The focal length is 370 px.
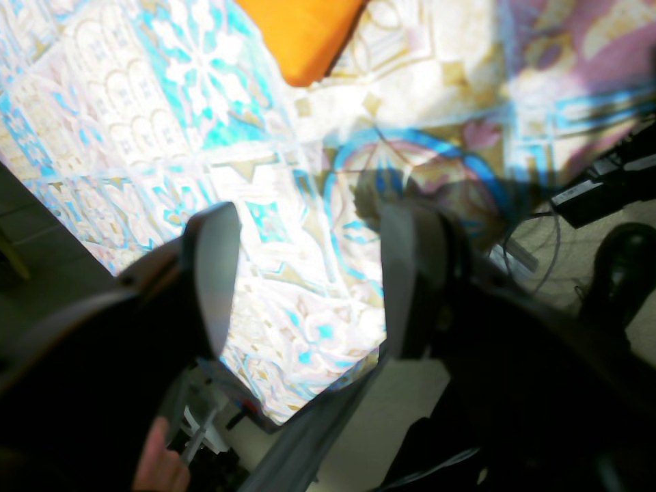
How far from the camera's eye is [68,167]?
0.383 meters

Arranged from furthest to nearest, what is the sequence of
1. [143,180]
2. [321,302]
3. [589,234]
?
[589,234] → [143,180] → [321,302]

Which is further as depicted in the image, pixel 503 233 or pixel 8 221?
pixel 8 221

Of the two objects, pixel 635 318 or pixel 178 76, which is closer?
pixel 178 76

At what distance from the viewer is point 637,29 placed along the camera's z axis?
8.8cm

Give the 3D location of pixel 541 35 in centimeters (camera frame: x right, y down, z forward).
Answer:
(5.7, -5.6, 9.9)

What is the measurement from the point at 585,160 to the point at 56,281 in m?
2.612

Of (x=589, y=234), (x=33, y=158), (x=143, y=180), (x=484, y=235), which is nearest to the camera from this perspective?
(x=484, y=235)

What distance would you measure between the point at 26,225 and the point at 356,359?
265.4 cm

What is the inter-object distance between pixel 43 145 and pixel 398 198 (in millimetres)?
425

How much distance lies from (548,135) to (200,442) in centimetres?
268.3

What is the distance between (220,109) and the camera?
0.636 feet

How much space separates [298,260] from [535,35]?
157mm

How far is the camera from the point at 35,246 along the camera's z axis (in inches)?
84.40

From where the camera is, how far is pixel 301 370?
28.3 centimetres

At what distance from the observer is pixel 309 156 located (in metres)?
0.173

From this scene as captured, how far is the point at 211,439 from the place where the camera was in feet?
7.943

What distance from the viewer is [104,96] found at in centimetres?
25.2

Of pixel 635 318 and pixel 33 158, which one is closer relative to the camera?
pixel 33 158

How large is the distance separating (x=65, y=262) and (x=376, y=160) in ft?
8.413

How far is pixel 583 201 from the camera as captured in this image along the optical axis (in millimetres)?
744

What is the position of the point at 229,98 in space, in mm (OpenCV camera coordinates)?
(-50, -74, 186)

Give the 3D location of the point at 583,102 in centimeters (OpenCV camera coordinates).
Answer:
(6.9, -3.9, 10.1)
